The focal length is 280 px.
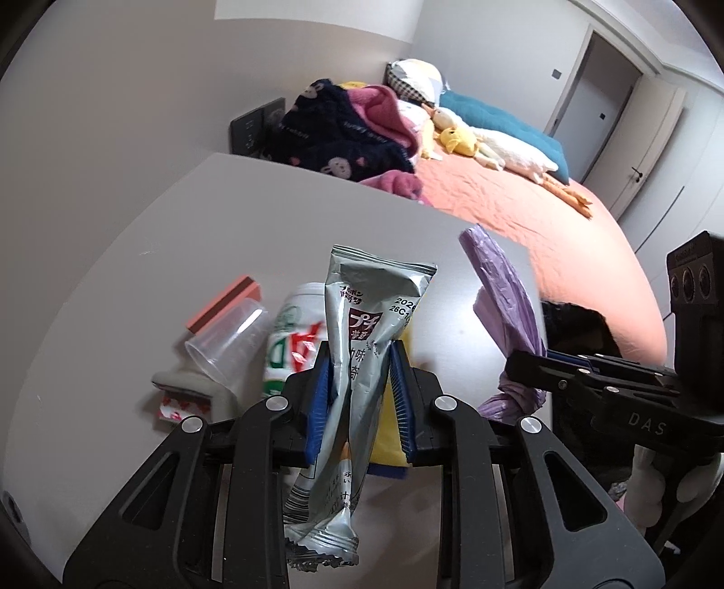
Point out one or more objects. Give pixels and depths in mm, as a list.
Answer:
- bed (566, 236): 1006 mm

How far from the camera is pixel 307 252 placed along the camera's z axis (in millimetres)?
265

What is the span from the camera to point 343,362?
0.340 ft

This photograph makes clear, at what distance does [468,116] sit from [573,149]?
2863mm

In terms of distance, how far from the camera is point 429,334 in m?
0.236

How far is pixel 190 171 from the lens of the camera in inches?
12.60

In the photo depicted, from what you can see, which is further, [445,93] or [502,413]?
[445,93]

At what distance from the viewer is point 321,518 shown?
0.076 m

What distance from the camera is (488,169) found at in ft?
3.975

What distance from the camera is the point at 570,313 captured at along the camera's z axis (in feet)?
1.440

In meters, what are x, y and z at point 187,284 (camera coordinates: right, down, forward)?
(-0.158, -0.003, 0.216)

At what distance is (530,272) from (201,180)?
457mm

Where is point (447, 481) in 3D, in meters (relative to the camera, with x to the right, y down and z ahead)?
(0.021, 0.049, 0.056)

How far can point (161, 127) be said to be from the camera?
22.8 centimetres

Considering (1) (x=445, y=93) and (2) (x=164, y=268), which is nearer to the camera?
(2) (x=164, y=268)

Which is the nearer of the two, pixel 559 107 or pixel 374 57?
pixel 374 57

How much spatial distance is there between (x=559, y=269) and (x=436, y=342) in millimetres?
916

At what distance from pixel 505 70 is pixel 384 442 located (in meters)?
3.008
